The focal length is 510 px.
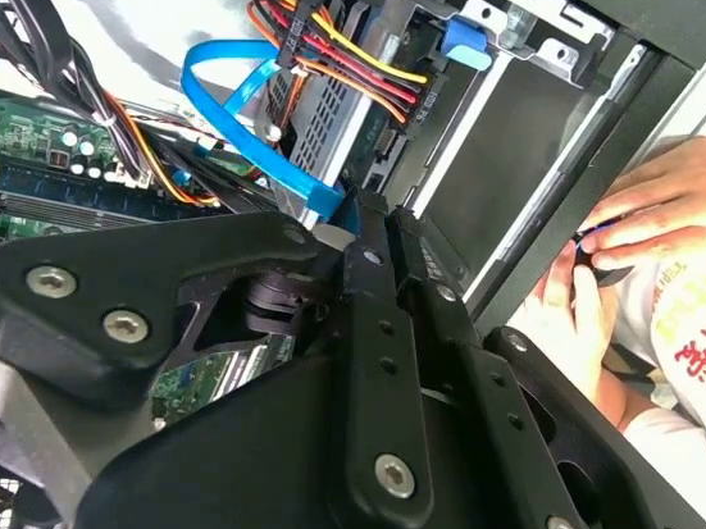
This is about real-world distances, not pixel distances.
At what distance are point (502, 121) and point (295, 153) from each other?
0.346 feet

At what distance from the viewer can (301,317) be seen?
11.4 centimetres

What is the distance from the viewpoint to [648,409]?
0.703 m

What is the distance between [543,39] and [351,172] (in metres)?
0.082

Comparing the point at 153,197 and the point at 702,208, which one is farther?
the point at 702,208

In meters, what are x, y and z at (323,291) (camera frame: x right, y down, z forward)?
(-0.007, 0.006, 0.113)

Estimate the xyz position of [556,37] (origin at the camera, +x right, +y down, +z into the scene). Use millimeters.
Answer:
(71, -79, 176)

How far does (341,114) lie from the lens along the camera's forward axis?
0.647 feet

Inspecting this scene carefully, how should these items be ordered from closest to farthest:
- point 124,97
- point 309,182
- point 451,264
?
point 309,182 → point 451,264 → point 124,97

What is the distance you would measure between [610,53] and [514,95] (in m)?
0.076

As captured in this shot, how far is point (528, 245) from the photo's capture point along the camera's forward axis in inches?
8.45

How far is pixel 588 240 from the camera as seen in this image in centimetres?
43.8

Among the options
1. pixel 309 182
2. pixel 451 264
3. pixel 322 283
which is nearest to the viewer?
pixel 322 283

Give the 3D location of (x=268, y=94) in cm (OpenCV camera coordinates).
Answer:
(-4.7, -9.4, 27.7)

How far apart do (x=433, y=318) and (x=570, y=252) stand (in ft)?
1.225

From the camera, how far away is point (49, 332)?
62 millimetres

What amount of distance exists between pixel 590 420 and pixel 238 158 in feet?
0.751

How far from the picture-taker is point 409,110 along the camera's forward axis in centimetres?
17.5

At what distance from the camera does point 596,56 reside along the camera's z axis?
0.176 metres

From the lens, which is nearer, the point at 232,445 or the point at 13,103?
the point at 232,445

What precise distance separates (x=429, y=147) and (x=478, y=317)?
84 millimetres

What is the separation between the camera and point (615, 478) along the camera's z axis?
3.58 inches

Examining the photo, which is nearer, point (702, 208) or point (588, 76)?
point (588, 76)
